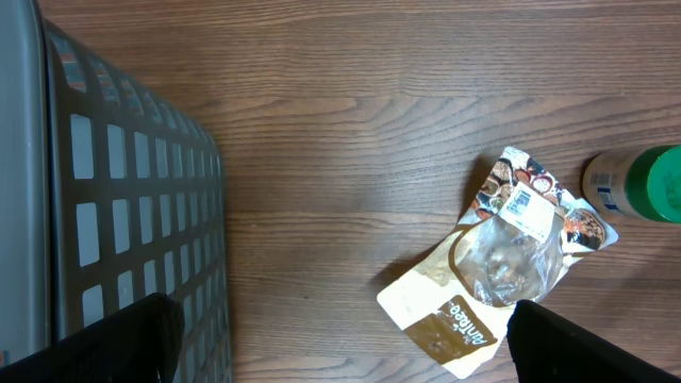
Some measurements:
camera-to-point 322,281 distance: 38.0 cm.
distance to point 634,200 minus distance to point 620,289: -7.4 cm.
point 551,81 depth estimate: 35.9 cm.
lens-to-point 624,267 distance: 36.5 cm.
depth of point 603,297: 36.7 cm.
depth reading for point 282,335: 38.6 cm.
